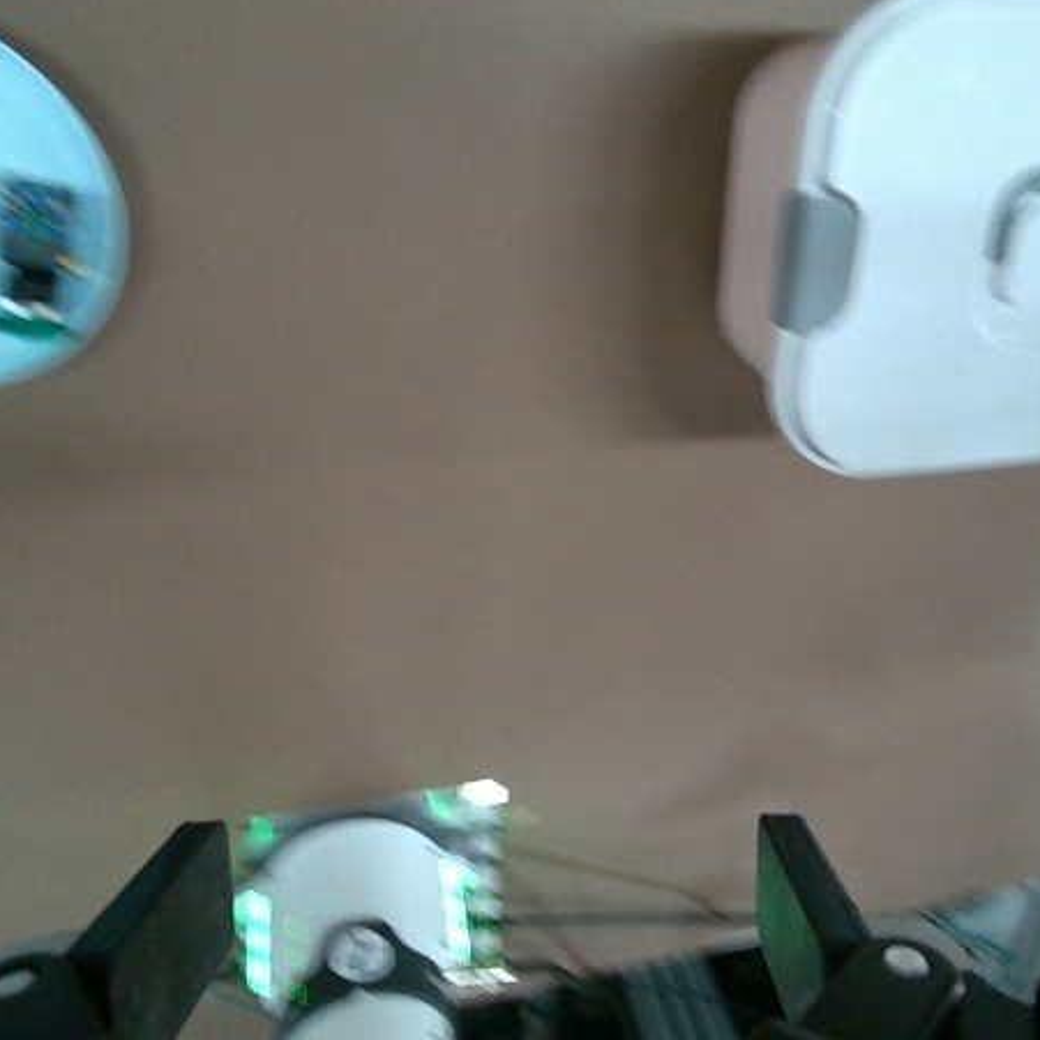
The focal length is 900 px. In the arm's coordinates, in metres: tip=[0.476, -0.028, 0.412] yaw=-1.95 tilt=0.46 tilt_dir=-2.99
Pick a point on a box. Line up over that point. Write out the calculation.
Box: pixel (1034, 234)
Spot straight below the gripper: (358, 285)
Offset right in the image ≈ 0.334 m
Offset up in the image ≈ 0.034 m
Image right, in the arm's axes = (cos(yaw), sin(yaw)) = (cos(-1.95), sin(-1.95)) = (-0.370, -0.929)
Image up, in the arm's axes = (-sin(yaw), cos(yaw)) = (0.929, -0.370)
Move = offset right × image right + offset up × image up = 0.334 × (-0.370, -0.929) + 0.034 × (0.929, -0.370) = (-0.092, -0.323) m
New position = tip + move = (0.476, -0.028) + (-0.092, -0.323) = (0.384, -0.351) m
Length of the move = √((-0.092)² + (-0.323)²) = 0.336 m
Lined up before moving (within 0.02 m)? 0.336 ≥ 0.02, so no
